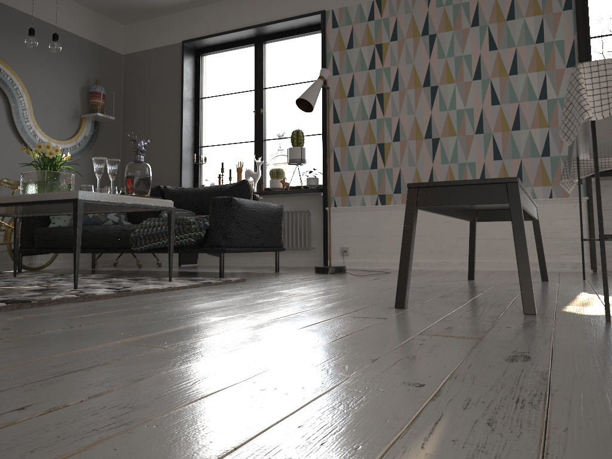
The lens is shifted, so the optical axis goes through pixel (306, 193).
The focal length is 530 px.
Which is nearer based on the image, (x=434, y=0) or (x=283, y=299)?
(x=283, y=299)

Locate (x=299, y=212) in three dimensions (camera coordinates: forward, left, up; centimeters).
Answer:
(559, 7, -20)

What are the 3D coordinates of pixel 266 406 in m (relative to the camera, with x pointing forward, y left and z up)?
(0.75, 0.06, -0.30)

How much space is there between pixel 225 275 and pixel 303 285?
1252 millimetres

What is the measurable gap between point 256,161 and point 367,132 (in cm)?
130

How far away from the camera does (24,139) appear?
17.4ft

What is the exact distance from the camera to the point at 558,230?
4323 millimetres

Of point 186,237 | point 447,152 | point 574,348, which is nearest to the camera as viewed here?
point 574,348

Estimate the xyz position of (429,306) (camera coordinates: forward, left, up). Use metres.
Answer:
(1.95, -0.45, -0.42)

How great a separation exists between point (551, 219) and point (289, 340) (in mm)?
3703

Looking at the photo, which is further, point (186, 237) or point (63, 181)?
point (186, 237)

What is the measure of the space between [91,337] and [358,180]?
3955 mm

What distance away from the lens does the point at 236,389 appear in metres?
0.85

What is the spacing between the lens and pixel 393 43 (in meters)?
5.09

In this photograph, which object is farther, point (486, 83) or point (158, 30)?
point (158, 30)

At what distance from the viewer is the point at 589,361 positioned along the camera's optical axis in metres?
1.02

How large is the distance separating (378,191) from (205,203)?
5.37 feet

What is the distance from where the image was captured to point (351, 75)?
5.25 meters

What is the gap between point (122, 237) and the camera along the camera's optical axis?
162 inches

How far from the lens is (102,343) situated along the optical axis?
125 centimetres

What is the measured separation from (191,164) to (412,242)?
15.2ft

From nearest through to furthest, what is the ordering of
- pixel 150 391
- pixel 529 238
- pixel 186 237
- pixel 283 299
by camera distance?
1. pixel 150 391
2. pixel 283 299
3. pixel 186 237
4. pixel 529 238

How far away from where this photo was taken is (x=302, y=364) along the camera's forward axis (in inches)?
40.2
